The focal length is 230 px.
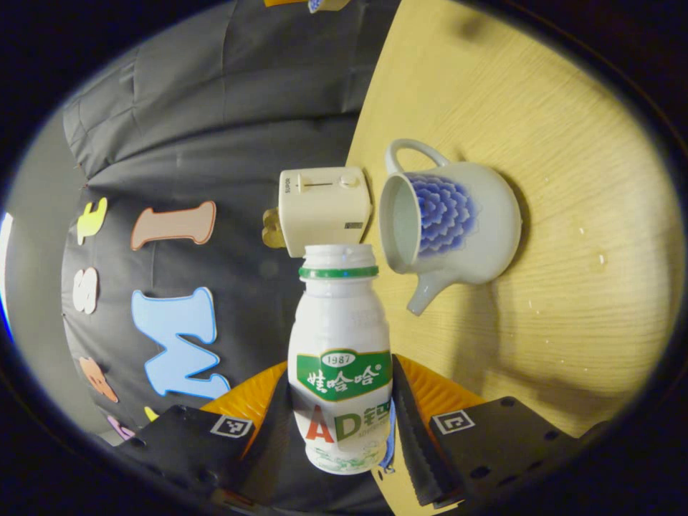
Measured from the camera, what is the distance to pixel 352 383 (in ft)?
0.29

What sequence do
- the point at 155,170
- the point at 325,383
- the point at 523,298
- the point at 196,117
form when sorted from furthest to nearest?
1. the point at 155,170
2. the point at 196,117
3. the point at 523,298
4. the point at 325,383

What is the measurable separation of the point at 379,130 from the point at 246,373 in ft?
2.15

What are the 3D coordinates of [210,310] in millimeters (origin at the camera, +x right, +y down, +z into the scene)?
(-334, 149, 490)

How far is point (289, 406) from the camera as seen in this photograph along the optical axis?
92mm

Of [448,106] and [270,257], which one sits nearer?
[448,106]

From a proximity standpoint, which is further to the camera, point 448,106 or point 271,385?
point 448,106

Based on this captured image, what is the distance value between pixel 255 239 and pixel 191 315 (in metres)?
0.29

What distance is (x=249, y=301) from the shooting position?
511mm

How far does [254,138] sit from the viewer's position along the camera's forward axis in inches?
22.04

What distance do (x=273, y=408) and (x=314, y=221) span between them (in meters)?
0.33

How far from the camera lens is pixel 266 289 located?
524 mm

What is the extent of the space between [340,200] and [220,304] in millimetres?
405

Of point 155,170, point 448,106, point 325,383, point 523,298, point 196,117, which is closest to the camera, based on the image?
point 325,383

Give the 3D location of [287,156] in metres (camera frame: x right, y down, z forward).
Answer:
(-0.163, -0.339, 0.599)

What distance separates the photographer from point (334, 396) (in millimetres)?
86

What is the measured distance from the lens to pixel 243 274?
0.52 meters

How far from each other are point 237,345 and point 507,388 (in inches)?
21.63

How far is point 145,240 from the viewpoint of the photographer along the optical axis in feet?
1.64

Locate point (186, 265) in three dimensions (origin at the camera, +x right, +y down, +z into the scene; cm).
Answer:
(-41.9, 2.1, 50.7)

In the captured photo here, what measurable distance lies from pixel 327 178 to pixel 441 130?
0.23m

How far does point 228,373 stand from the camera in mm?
458

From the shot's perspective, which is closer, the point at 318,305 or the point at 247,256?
the point at 318,305
